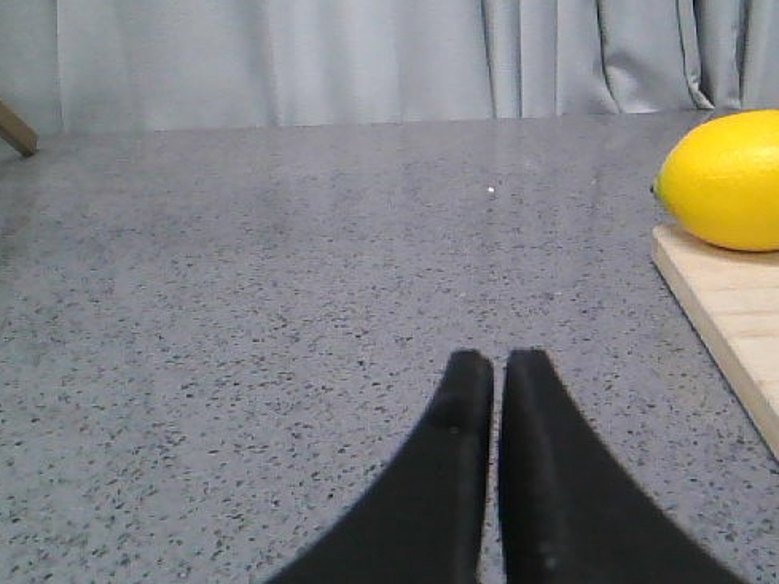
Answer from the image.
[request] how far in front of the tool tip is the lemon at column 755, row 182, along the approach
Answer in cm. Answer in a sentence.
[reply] Looking down the gripper's axis, the fingertips are behind the lemon at column 755, row 182 by 22.5 centimeters.
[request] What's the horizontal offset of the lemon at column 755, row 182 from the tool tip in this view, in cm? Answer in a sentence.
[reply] The lateral shift required before the jaws line up with the lemon at column 755, row 182 is 11.6 centimeters to the right.
